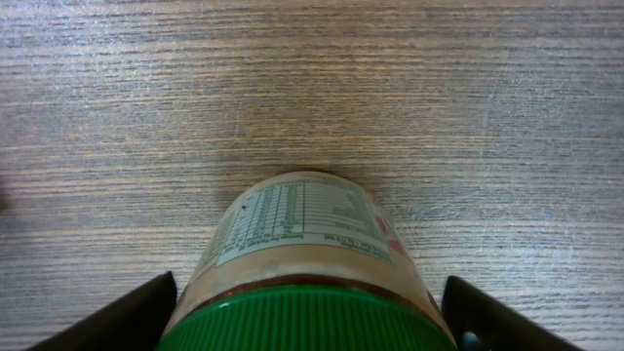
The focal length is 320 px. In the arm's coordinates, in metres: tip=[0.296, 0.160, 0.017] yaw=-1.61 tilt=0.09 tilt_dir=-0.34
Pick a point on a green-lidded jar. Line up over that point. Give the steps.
Green-lidded jar: pixel (306, 283)
Spot straight below the gripper: (306, 239)
Gap right in the picture ~ -0.001 m
Gap up in the picture ~ 0.023 m, after correcting for the viewing angle (in raw pixels, the point is below the landing spot)
Picture right, in the arm's axes = (cos(yaw), sin(yaw)) = (cos(-1.61), sin(-1.61)) = (-0.039, -0.999)
Picture up, in the arm's axes = (-sin(yaw), cos(yaw)) = (0.999, -0.039)
Move = gap right * picture right + gap up * picture up = -0.001 * (-0.039, -0.999) + 0.023 * (0.999, -0.039) = (0.023, 0.000) m
Goal = tip + move = (0.296, 0.160) + (0.023, 0.000) = (0.319, 0.160) m
Length of the move = sqrt(0.023**2 + 0.000**2) = 0.023 m
Lined up to begin with (within 0.02 m)? 0.023 >= 0.02, so no
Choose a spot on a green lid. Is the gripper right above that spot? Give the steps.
Green lid: pixel (302, 318)
Spot straight below the gripper: (306, 239)
Gap right in the picture ~ -0.002 m
Gap up in the picture ~ 0.021 m, after correcting for the viewing angle (in raw pixels, the point is below the landing spot)
Picture right, in the arm's axes = (cos(yaw), sin(yaw)) = (cos(-1.61), sin(-1.61)) = (-0.039, -0.999)
Picture up, in the arm's axes = (-sin(yaw), cos(yaw)) = (0.999, -0.039)
Move = gap right * picture right + gap up * picture up = -0.002 * (-0.039, -0.999) + 0.021 * (0.999, -0.039) = (0.021, 0.001) m
Goal = tip + move = (0.296, 0.160) + (0.021, 0.001) = (0.317, 0.161) m
Length of the move = sqrt(0.021**2 + 0.001**2) = 0.021 m
Lined up (within 0.02 m)? 0.021 >= 0.02, so no
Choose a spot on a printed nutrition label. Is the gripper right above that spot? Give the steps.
Printed nutrition label: pixel (299, 213)
Spot straight below the gripper: (306, 239)
Gap right in the picture ~ -0.002 m
Gap up in the picture ~ 0.026 m
Picture right, in the arm's axes = (cos(yaw), sin(yaw)) = (cos(-1.61), sin(-1.61)) = (-0.039, -0.999)
Picture up, in the arm's axes = (-sin(yaw), cos(yaw)) = (0.999, -0.039)
Move = gap right * picture right + gap up * picture up = -0.002 * (-0.039, -0.999) + 0.026 * (0.999, -0.039) = (0.026, 0.001) m
Goal = tip + move = (0.296, 0.160) + (0.026, 0.001) = (0.322, 0.161) m
Length of the move = sqrt(0.026**2 + 0.001**2) = 0.026 m
Lined up (within 0.02 m)? 0.026 >= 0.02, so no
